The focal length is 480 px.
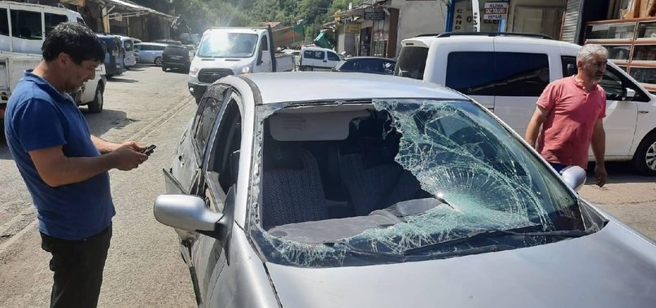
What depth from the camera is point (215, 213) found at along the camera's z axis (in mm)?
2084

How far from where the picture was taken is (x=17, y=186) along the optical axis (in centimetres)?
572

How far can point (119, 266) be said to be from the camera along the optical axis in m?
3.82

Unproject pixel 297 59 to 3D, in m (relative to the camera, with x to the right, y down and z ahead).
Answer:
(-1.66, -5.10, 26.17)

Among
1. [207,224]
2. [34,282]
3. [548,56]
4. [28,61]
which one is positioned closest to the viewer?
[207,224]

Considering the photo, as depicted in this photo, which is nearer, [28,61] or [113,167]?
[113,167]

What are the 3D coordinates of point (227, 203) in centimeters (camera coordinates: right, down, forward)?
(-44, 22, 211)

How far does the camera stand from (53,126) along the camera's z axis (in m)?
2.09

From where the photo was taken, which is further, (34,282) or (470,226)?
(34,282)

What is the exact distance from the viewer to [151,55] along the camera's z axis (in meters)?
30.7

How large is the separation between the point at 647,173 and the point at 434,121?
19.6ft

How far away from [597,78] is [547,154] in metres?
0.72

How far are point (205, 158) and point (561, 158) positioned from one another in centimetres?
295

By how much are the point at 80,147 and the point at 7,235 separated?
2.86 m

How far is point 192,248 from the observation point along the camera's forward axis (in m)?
2.72

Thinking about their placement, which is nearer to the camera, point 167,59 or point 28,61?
point 28,61

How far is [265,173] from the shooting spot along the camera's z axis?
244 centimetres

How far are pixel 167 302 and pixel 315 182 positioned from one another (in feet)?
4.87

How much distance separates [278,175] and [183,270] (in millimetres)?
1714

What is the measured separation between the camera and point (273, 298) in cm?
156

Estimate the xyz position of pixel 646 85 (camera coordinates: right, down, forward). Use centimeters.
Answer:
(604, -129, 914)

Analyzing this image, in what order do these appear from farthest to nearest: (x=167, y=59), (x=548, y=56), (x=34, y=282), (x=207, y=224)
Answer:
(x=167, y=59) → (x=548, y=56) → (x=34, y=282) → (x=207, y=224)

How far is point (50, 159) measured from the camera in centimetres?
207
